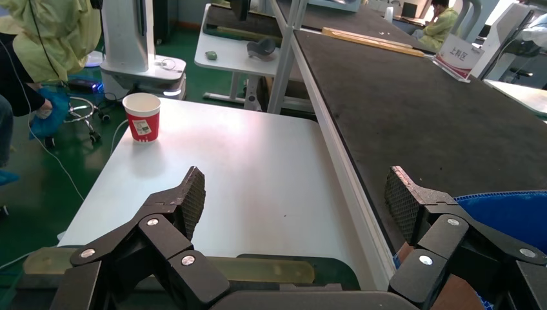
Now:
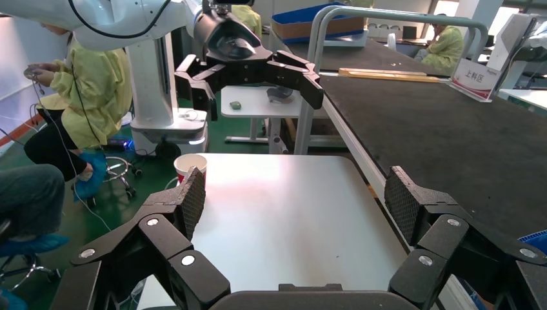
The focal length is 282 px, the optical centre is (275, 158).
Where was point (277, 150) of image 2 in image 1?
[250, 108]
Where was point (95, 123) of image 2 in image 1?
[54, 54]
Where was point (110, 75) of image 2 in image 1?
[73, 2]
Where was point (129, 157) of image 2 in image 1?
[97, 101]
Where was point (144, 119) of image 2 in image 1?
[116, 62]
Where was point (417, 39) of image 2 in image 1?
[416, 19]
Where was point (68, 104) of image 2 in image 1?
[22, 29]
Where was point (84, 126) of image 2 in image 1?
[40, 56]
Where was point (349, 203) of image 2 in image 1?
[308, 166]
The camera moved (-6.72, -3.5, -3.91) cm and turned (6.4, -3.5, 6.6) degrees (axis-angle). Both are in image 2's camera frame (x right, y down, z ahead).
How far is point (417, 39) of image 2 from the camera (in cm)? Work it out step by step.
Same point in image 1: (416, 19)
Lens distortion: small
Corrected for the turn = (416, 19) rotated by (-6.4, 3.5, -6.6) degrees = (415, 37)
Parallax in x = 415 - 417 = -2 px, too small to triangulate
Estimated depth ≈ 502.6 cm
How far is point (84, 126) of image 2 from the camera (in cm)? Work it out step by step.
Same point in image 1: (40, 56)
Lens distortion: small
Corrected for the turn = (40, 56) rotated by (-6.4, 3.5, -6.6) degrees = (66, 119)
Parallax in x = 66 - 84 = -18 px
Pixels from centre = 66 - 275 = -209 px
Depth = (focal length × move right - pixels from centre × move ahead) / parallax = (282 × (-6.72) - (-209) × (-3.91)) / (-18) = (-1895.04 - 817.19) / (-18) = -2712.23 / (-18) = 150.7 cm
